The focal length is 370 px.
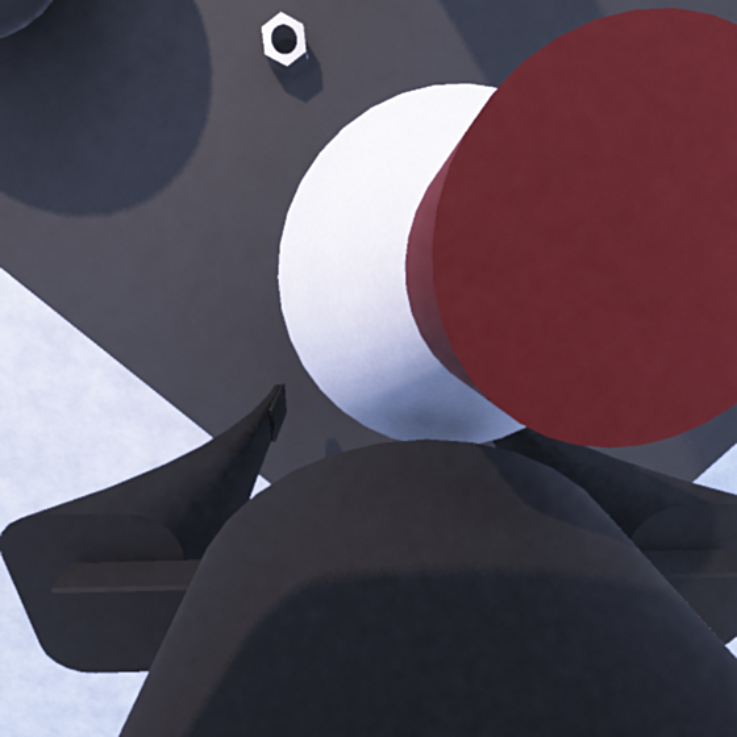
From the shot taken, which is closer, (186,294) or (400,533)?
(400,533)

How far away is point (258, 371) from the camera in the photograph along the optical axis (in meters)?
0.179

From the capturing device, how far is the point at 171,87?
0.155m

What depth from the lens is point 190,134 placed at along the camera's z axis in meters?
0.158

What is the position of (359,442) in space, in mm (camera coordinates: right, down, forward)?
(-4, 38, 188)

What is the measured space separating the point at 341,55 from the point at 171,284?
0.124 metres

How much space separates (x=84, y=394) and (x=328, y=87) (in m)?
0.905

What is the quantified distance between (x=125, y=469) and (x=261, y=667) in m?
1.004

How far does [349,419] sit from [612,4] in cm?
21.6

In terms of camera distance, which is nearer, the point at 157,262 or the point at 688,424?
the point at 688,424

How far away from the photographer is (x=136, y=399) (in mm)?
815

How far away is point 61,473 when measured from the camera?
837 millimetres

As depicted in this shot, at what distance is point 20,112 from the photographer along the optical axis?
0.154m

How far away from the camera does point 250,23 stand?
152mm

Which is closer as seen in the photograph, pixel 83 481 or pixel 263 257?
pixel 263 257

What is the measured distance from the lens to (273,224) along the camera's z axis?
0.547ft

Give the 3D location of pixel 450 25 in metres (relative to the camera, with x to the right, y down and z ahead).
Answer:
(0.035, -0.145, 0.156)
